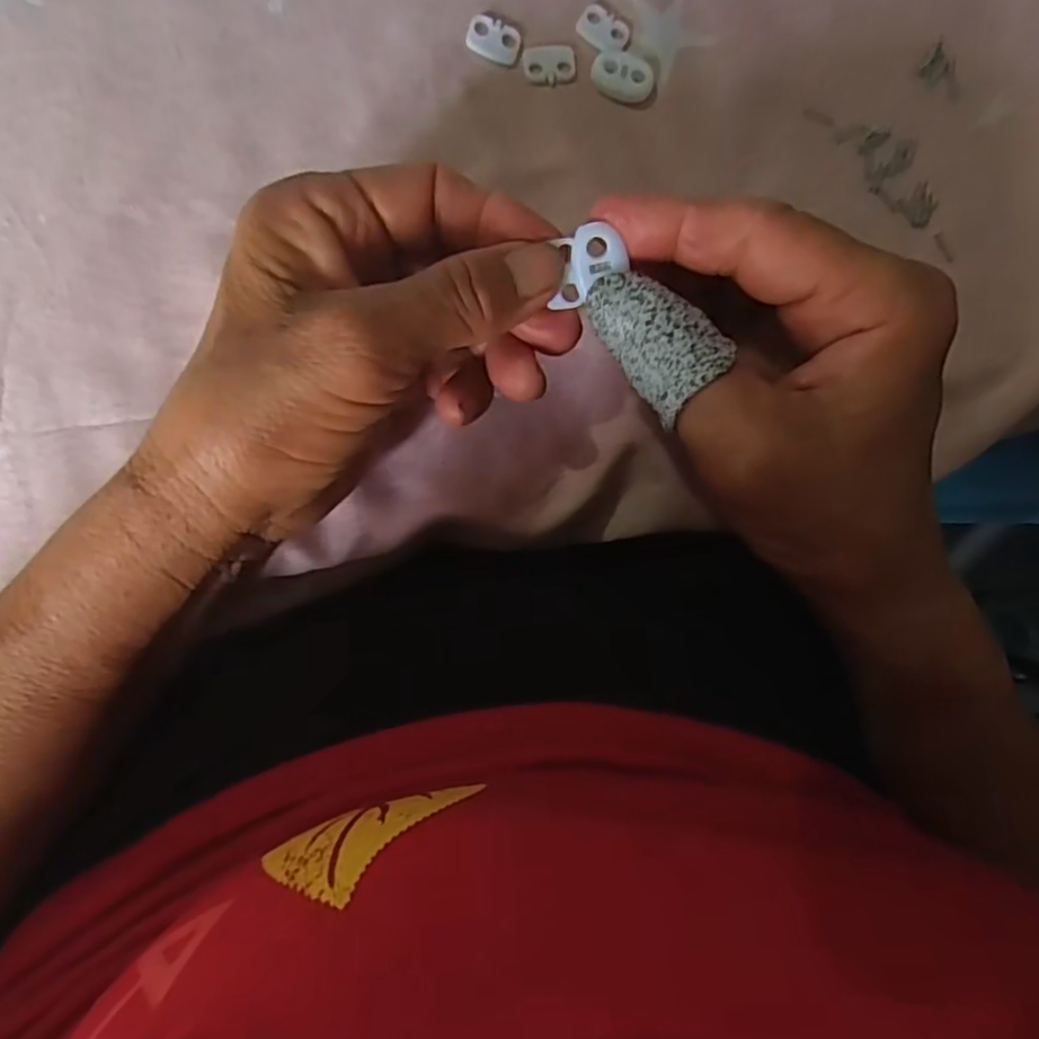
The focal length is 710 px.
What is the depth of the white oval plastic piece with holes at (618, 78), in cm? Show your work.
Opposite edges: (590, 78), (654, 78)
Physical size ≈ 2.3 cm
Size in pixels = 654 - 590 = 64 px
Depth = focal length · physical size / size in pixels = 710 · 2.3 / 64 = 25.5 cm
